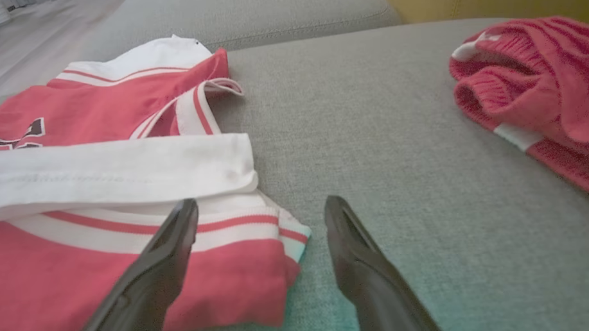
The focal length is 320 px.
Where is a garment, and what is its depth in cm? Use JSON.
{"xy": [562, 84], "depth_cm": 12.9}
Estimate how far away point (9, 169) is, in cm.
16.4
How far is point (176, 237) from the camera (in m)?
0.09
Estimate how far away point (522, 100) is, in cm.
13.7
